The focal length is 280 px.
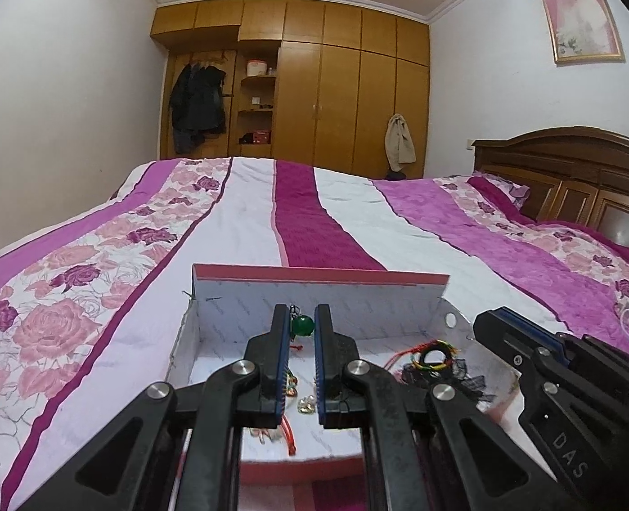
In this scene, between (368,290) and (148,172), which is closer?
(368,290)

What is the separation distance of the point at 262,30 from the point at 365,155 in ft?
5.462

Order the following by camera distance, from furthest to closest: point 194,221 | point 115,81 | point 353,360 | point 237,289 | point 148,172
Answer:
point 115,81, point 148,172, point 194,221, point 237,289, point 353,360

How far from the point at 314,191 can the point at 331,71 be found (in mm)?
1882

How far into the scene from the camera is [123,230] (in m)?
0.515

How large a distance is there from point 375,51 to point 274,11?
3.607 ft

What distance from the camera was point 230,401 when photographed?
64 millimetres

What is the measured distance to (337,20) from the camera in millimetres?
2025

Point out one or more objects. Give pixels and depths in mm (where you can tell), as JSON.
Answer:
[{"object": "green bead pendant", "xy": [303, 325], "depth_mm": 115}, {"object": "cable", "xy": [622, 323]}, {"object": "wooden wardrobe", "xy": [327, 95], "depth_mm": 2320}, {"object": "wooden headboard", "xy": [575, 176]}, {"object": "multicolour braided bracelet", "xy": [435, 358]}]

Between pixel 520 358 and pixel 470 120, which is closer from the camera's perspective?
pixel 520 358

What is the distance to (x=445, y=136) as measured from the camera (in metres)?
2.248

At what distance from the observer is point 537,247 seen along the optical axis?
0.726 metres

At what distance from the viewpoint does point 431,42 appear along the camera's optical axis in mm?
2156

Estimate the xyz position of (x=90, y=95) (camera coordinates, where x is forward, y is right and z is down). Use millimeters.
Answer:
(1284, -1671, -1198)

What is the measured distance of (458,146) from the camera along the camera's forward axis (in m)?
2.070

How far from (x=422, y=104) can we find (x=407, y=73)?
0.368 m

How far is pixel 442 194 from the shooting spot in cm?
125.5

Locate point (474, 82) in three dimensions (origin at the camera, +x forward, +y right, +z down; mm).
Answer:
(1701, 1382, -1429)
